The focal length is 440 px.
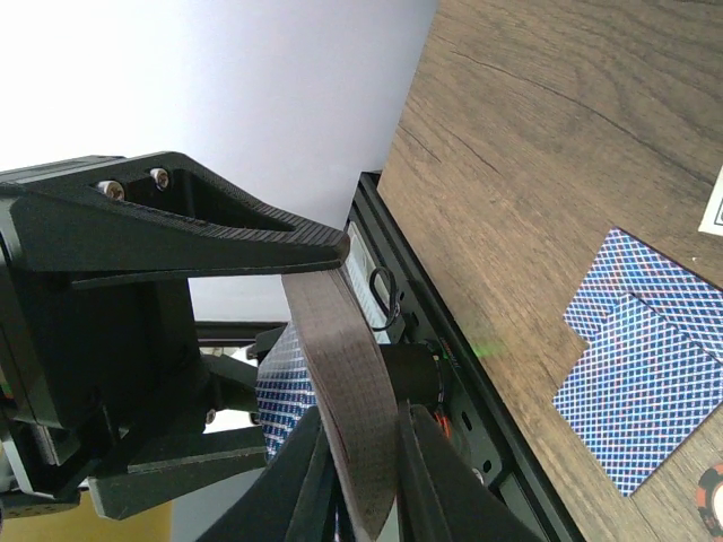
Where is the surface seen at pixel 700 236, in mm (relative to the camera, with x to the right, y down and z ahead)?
(152, -15, 194)

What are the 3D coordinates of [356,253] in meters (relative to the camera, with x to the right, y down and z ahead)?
(-0.004, -0.023, 0.588)

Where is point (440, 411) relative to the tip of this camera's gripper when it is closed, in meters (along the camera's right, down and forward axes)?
(0.064, 0.079, 0.260)

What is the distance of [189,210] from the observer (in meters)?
0.14

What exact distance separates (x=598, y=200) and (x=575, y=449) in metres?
0.14

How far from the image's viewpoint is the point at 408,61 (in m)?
0.51

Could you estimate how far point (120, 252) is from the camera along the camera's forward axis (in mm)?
106

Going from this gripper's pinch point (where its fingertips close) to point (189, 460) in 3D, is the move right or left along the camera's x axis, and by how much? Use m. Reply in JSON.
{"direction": "left", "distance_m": 0.053}

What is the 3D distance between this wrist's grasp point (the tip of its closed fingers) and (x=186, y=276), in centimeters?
5.8

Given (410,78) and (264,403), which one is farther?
(410,78)

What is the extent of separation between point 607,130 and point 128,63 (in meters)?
0.44

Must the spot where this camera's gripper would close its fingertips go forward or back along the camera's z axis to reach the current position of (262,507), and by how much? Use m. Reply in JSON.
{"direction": "back", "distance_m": 0.039}

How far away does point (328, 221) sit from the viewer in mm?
626

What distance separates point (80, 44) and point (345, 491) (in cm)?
50.3

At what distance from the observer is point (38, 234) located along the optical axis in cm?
10.2

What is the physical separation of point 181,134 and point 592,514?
508 millimetres

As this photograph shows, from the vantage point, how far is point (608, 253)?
23.7 centimetres

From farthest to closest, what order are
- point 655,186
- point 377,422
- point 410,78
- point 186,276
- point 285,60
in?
point 410,78 → point 285,60 → point 655,186 → point 186,276 → point 377,422

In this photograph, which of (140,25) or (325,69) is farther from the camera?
(325,69)

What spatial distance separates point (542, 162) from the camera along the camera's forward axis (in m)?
0.29

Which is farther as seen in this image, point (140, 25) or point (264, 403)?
point (140, 25)

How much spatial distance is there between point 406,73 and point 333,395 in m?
0.51

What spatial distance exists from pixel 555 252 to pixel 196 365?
216 millimetres

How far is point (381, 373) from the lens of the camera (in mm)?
86

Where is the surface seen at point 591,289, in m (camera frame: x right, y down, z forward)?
(0.130, 0.011, 0.246)

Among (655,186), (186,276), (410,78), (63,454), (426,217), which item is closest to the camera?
(186,276)

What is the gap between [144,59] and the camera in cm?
44.1
